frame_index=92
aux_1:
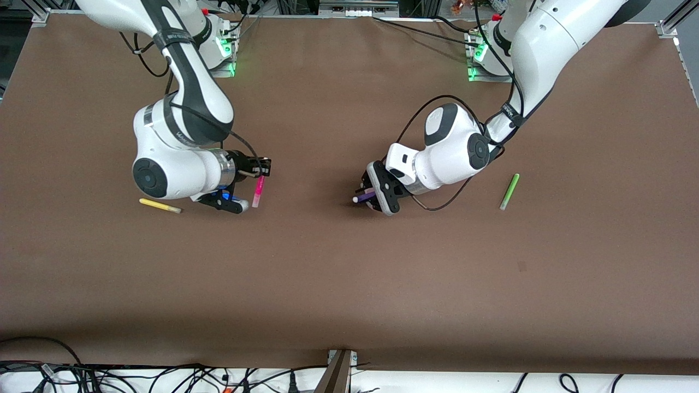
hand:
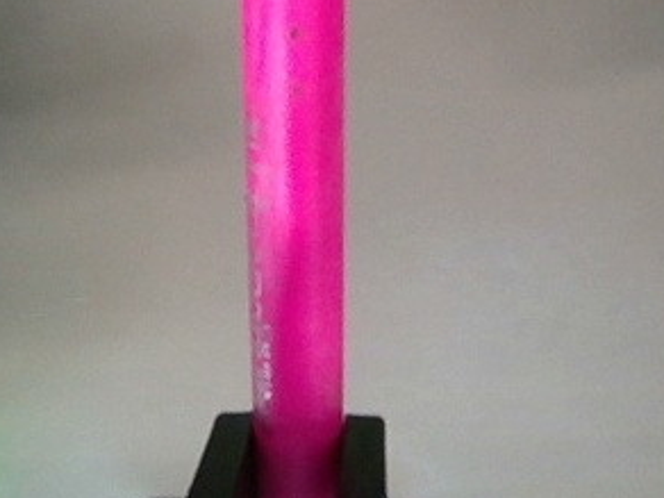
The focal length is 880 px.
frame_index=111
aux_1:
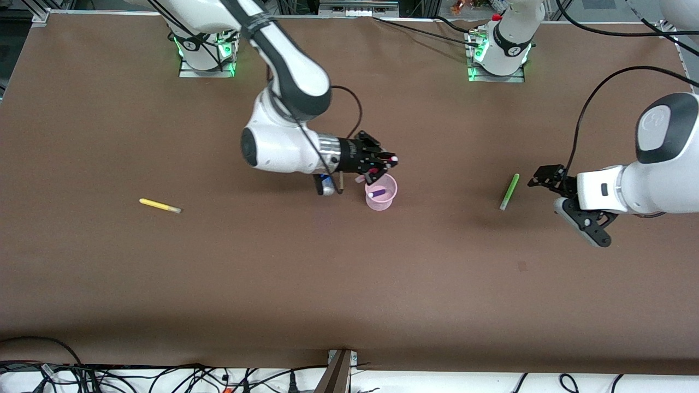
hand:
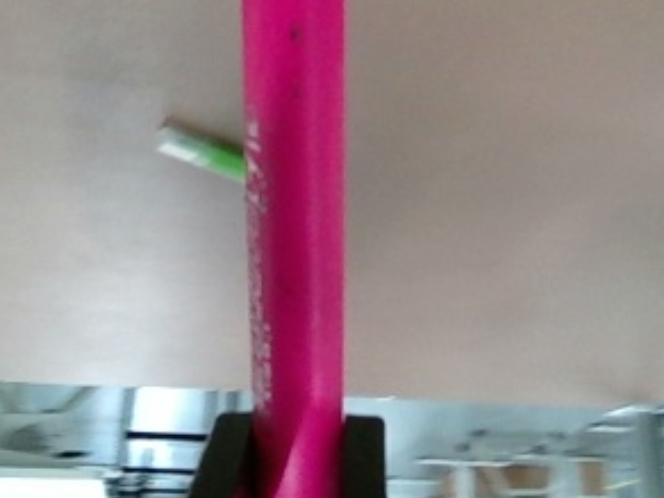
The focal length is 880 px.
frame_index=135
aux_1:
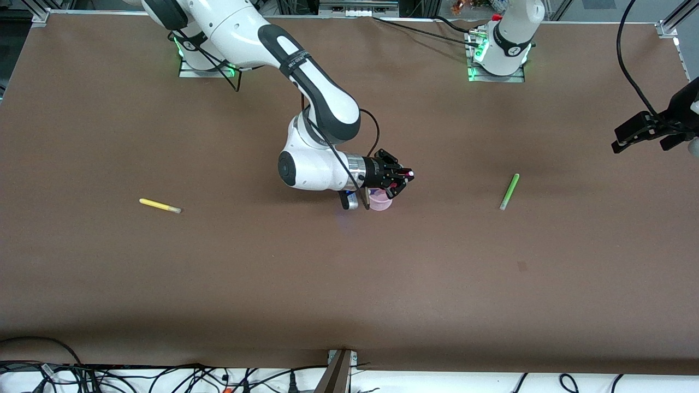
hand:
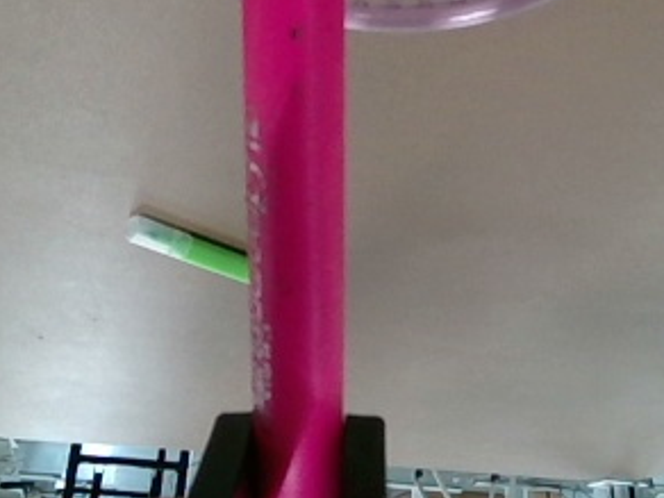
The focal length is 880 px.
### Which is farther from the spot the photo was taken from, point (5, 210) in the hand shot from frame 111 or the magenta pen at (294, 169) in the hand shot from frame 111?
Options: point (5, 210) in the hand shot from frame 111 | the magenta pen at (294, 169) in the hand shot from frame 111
point (5, 210) in the hand shot from frame 111

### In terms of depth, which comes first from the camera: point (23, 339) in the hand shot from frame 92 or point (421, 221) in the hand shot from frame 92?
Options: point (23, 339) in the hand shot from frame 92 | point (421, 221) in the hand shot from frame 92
point (421, 221) in the hand shot from frame 92

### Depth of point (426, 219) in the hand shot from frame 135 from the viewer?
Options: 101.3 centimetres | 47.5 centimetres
47.5 centimetres

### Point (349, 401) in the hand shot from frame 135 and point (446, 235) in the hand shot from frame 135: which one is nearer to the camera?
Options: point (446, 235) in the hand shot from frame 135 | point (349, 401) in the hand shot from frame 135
point (446, 235) in the hand shot from frame 135

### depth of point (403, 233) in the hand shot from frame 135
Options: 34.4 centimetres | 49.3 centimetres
49.3 centimetres

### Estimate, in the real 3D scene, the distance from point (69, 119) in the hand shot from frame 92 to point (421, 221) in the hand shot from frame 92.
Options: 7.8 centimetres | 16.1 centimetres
16.1 centimetres

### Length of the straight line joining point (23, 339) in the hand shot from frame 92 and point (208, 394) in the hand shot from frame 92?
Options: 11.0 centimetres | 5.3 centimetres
11.0 centimetres

